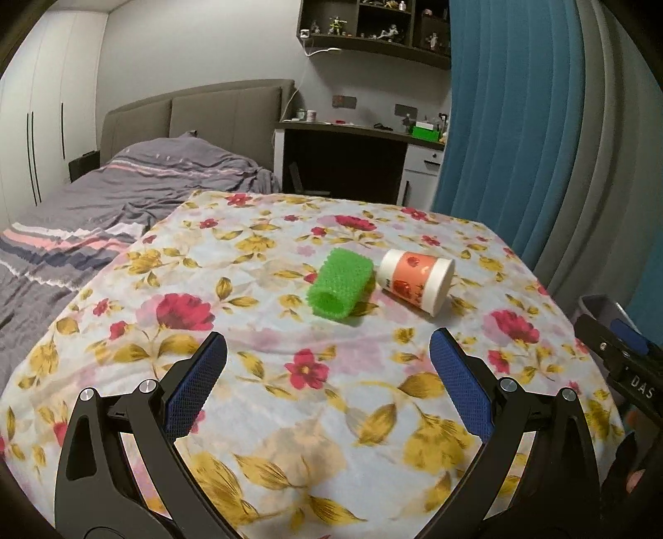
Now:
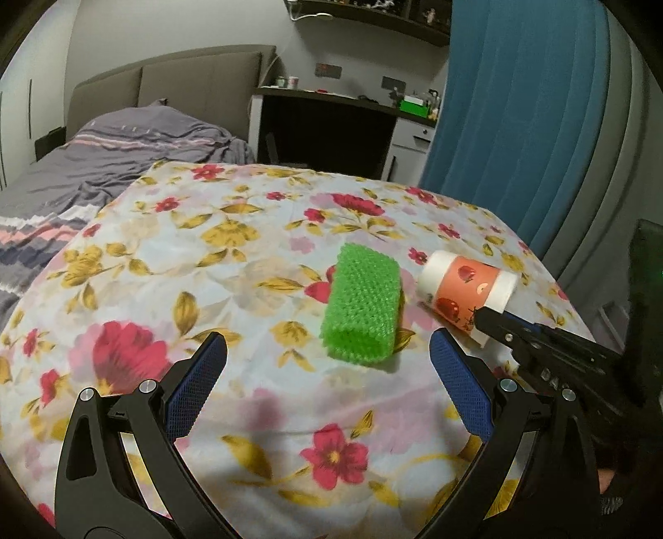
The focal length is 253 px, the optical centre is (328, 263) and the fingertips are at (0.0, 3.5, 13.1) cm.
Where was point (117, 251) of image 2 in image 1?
[172, 253]
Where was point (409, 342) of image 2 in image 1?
[372, 311]
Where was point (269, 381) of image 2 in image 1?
[272, 325]
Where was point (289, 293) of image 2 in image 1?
[292, 279]
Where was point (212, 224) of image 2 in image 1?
[243, 238]
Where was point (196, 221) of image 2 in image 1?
[231, 235]
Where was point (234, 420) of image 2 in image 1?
[247, 342]
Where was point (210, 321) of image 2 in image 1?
[239, 293]
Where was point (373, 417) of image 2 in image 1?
[335, 350]
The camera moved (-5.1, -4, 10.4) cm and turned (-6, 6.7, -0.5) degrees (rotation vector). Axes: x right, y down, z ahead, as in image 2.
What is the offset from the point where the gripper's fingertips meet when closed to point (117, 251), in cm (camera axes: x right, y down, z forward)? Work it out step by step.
Same point in image 1: (172, 253)
Lens distortion: significant, but it mostly cancels in the depth
Corrected for the turn = (172, 253) rotated by (6, -6.7, 0.5) degrees = (126, 223)
Disparity in y = 223 - 251 = -28 px
Pixels from centre = 223 - 263 = -40 px
Depth = (focal length * move down - pixels from centre * move ahead) / disparity = (253 * (-4) - (-40) * 10.4) / (-28) = (-1012 - (-416)) / (-28) = -596 / (-28) = 21.3 cm
Right of the camera ≈ -23.9 cm
Down from the camera ≈ -1.5 cm
From the fingertips = (right, down, depth) - fingertips = (-23.9, -1.5, 21.3) - (0.0, 3.5, 13.1) = (-23.9, -5.0, 8.2) cm
Between the fingers? no
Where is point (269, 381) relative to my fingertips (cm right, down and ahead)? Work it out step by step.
Same point in image 1: (272, 325)
Lens distortion: too large to triangulate
Depth ≈ 15.1 cm
Right of the camera ≈ -3.9 cm
Down from the camera ≈ 7.8 cm
From the fingertips = (right, down, depth) - fingertips = (-3.9, 7.8, 15.1) - (0.0, 3.5, 13.1) = (-3.9, 4.3, 2.0) cm
Between the fingers? no
